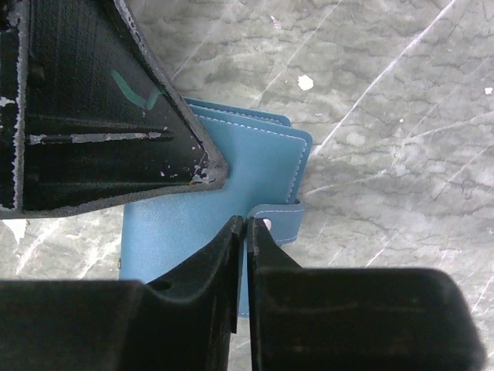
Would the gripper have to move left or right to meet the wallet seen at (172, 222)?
To center on the wallet seen at (172, 222), the arm must translate left.

